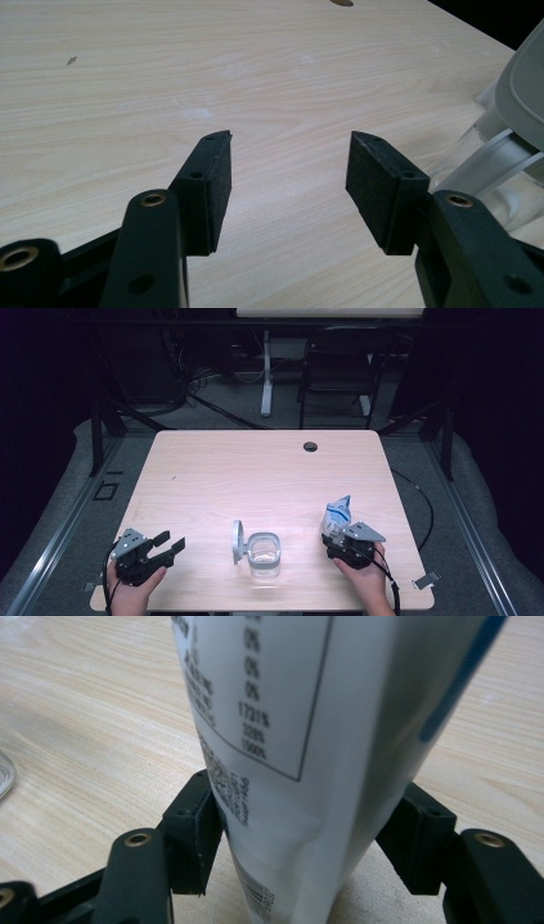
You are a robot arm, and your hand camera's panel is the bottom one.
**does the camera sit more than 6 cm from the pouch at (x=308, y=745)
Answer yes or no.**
no

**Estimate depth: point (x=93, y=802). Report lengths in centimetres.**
14.1

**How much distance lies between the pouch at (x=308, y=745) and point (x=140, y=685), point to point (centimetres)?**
20.6

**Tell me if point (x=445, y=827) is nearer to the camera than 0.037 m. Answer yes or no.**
no

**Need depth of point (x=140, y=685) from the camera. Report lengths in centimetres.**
20.8

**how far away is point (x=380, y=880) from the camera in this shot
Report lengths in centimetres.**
11.8

